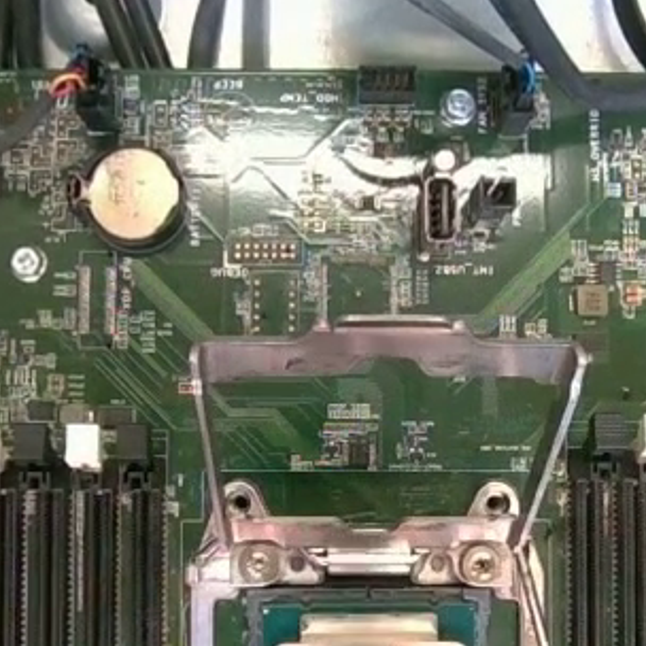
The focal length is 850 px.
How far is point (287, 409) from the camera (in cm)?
18.4
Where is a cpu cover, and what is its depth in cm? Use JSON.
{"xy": [385, 347], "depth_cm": 12.7}
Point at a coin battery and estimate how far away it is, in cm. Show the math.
Location: (132, 196)
Endpoints: (95, 157), (178, 239)
Apparent size = sqrt((178 - 95)**2 + (239 - 157)**2) = 117 px
Actual size ~ 2.4 cm
Depth = focal length * actual size / apparent size = 850 * 2.4 / 117 = 17.4 cm
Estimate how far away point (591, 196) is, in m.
0.187
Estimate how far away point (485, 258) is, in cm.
18.6
